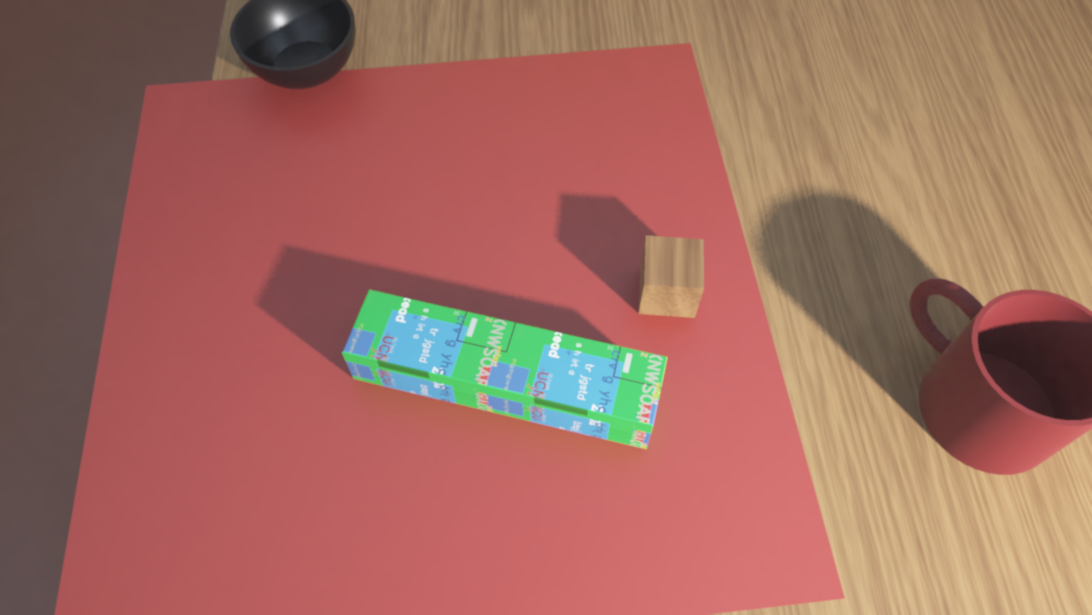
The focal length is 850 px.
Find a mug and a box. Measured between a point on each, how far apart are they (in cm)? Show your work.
Mug: at (1022, 361), depth ≈ 52.1 cm
Box: at (506, 367), depth ≈ 48.9 cm
Offset across the image ≈ 31.7 cm
Depth offset = 52.1 − 48.9 = 3.2 cm
Total distance = √(offset across the image² + depth offset²) = √(31.7² + 3.2²) = 31.9 cm
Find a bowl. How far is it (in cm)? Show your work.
Location: (294, 40)
Edge pixels: (232, 44), (353, 44)
Apparent size = 353 − 232 = 121 px
Physical size ≈ 9.3 cm
Depth = focal length × physical size / apparent size = 850 × 9.3 / 121 = 65.3 cm
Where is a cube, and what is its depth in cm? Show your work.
Location: (671, 276)
Edge pixels: (669, 316), (674, 237)
Apparent size = √((674 − 669)² + (316 − 237)²) = 79 px
Physical size ≈ 5.0 cm
Depth = focal length × physical size / apparent size = 850 × 5.0 / 79 = 53.8 cm
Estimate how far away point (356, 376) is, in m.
0.52
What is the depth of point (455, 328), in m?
0.50
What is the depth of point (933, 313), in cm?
55.0
